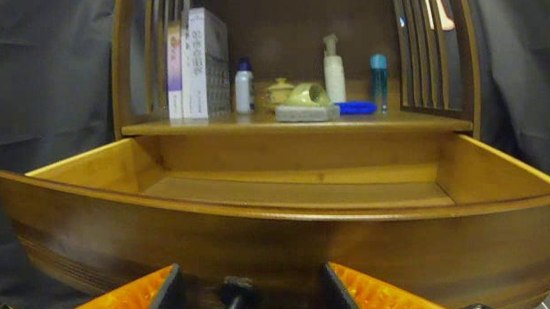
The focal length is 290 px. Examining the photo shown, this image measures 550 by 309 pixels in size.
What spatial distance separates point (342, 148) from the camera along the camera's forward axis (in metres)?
0.458

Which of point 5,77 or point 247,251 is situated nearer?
point 247,251

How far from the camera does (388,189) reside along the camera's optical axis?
437 mm

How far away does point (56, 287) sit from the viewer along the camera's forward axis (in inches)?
29.59

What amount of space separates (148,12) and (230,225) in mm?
518

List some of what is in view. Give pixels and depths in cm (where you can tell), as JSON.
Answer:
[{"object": "pump bottle", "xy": [334, 69], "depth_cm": 60.4}, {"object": "drawer stand boxes", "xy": [197, 65], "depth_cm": 51.4}, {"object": "small white bottle", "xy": [245, 86], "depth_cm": 58.8}, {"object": "green tape dispenser", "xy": [307, 103], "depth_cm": 39.3}, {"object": "blue-capped bottle", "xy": [379, 80], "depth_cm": 59.1}, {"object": "blue ring", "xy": [355, 106]}]

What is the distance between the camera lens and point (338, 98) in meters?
0.612

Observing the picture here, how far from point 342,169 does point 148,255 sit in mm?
365

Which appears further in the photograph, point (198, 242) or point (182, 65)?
point (182, 65)

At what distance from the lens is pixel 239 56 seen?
69.9 cm

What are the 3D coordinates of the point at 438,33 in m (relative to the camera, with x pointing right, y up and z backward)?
(0.287, 0.232, -0.404)

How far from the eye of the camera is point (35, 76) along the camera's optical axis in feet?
2.240

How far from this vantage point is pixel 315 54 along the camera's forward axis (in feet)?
2.230

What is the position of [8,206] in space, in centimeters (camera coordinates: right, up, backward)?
(-23.3, -5.7, -17.4)

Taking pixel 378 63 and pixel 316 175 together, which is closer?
pixel 316 175

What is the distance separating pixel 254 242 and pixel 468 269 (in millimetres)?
129

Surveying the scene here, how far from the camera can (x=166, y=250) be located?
15.0 cm

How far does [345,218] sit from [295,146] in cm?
34.1
